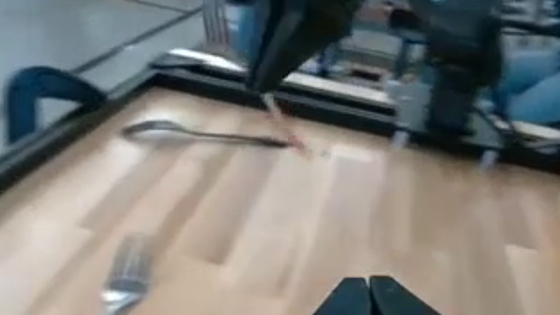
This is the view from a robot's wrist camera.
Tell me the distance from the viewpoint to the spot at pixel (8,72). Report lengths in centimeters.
It's 318.2 cm away.

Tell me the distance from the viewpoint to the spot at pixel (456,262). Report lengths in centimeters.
It's 46.1 cm away.

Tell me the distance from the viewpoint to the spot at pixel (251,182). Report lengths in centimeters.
It's 54.0 cm away.

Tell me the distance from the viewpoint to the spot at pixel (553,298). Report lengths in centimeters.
It's 43.3 cm away.

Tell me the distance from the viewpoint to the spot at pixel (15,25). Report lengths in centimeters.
It's 391.8 cm away.

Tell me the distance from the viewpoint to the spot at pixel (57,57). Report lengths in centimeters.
It's 350.9 cm away.

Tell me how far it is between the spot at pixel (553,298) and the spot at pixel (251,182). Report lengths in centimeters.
~27.8 cm

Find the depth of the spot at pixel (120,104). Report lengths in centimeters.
Approximately 64.8 cm.

